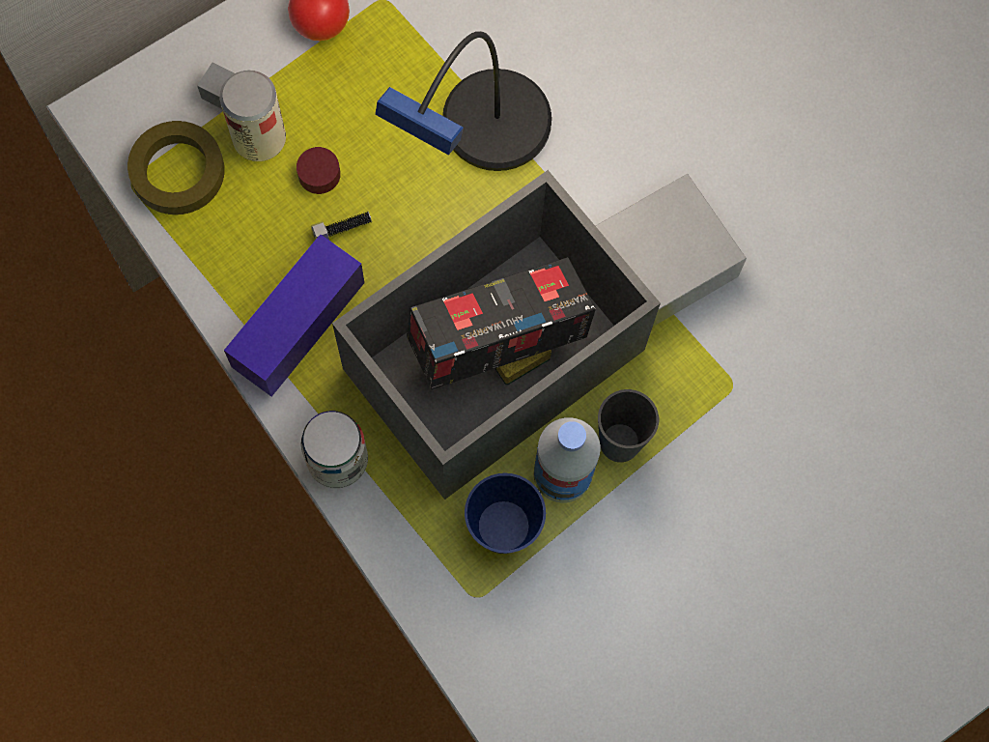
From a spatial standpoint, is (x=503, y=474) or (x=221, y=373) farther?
(x=221, y=373)

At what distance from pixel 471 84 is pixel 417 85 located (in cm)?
7.0

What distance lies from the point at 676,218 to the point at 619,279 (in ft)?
0.502

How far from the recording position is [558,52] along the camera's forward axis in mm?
2135

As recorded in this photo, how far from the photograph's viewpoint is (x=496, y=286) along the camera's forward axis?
1.884m

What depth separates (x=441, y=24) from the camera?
214.3 cm

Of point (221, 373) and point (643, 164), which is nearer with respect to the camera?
point (643, 164)

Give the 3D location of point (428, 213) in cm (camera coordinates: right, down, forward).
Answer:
(-8.1, -19.3, 206.6)

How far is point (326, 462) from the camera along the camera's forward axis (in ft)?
6.147

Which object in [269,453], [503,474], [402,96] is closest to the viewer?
[402,96]

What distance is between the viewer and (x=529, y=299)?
6.170 feet

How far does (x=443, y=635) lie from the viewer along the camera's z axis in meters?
1.917

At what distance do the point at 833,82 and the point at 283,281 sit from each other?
0.740 metres

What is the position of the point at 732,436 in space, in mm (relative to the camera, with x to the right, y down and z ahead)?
(281, 77, 1992)

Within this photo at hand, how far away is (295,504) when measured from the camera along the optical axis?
9.266 ft

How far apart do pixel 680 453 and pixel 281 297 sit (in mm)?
501

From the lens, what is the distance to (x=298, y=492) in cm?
283.1

